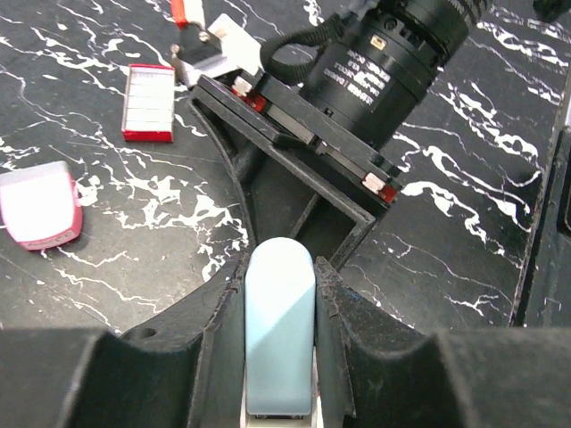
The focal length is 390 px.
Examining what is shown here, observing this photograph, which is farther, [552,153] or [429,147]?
[552,153]

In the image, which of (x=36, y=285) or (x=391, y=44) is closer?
(x=391, y=44)

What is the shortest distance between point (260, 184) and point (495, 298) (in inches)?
8.69

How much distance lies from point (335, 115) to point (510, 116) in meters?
0.290

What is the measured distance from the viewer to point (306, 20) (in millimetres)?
400

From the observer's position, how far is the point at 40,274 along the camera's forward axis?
246 mm

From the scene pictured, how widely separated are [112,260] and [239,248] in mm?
85

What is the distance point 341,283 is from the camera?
11.1cm

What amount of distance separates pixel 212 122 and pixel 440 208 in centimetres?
22.1

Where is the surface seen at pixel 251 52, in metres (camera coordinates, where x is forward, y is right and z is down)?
(0.240, -0.021, -0.101)

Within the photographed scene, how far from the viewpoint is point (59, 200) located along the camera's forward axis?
0.816 feet

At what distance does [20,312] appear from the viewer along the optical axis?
234mm

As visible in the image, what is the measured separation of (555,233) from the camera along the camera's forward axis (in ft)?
1.099

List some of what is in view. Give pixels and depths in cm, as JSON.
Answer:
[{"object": "small light teal-blue plastic stapler", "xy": [279, 334], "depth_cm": 11.7}]

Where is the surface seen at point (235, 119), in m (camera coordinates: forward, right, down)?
(0.168, -0.022, -0.041)

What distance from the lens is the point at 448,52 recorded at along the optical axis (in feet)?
0.626

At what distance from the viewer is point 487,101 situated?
1.290 feet

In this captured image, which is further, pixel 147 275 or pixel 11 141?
pixel 11 141
